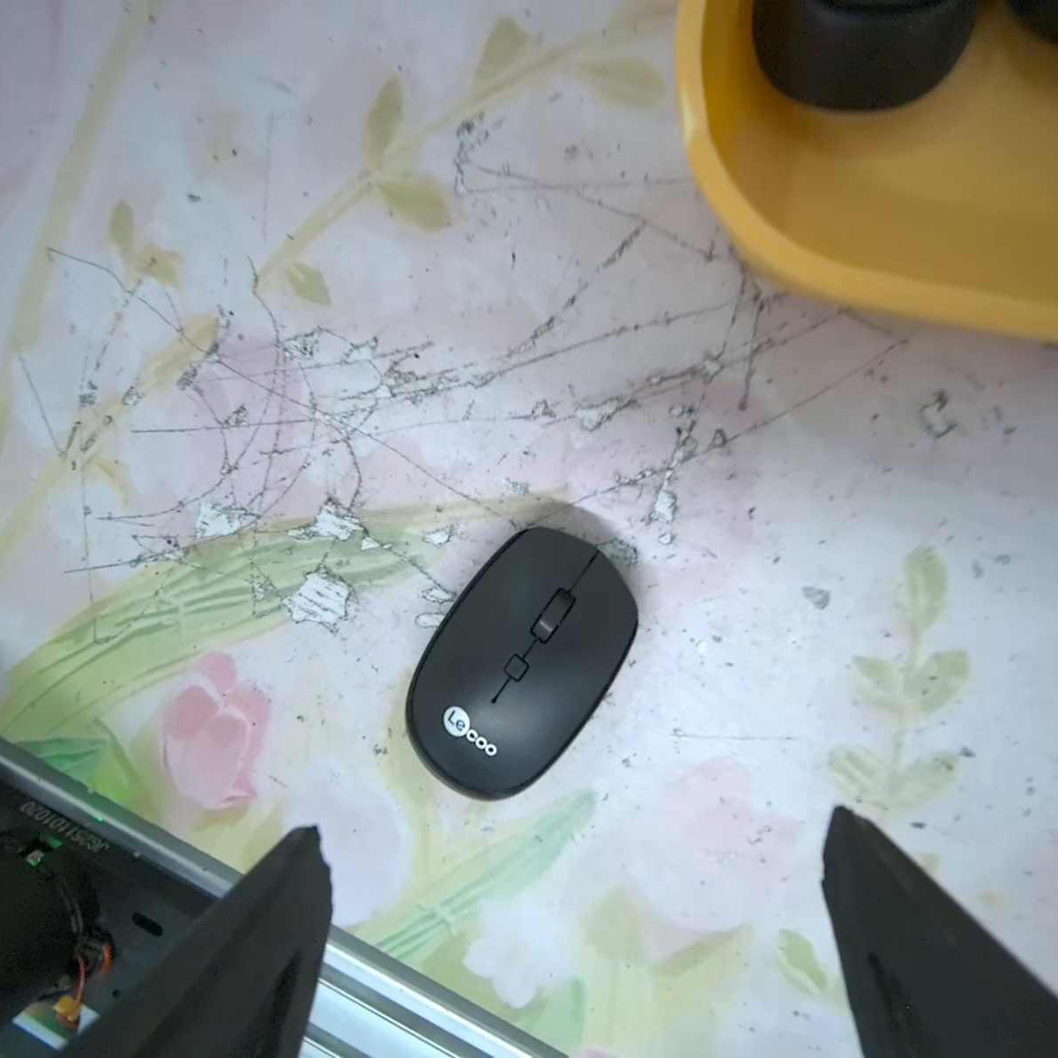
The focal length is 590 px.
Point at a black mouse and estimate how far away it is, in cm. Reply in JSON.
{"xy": [531, 641], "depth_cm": 19.4}
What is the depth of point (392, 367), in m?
0.218
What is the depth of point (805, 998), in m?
0.221
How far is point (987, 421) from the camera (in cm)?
18.6
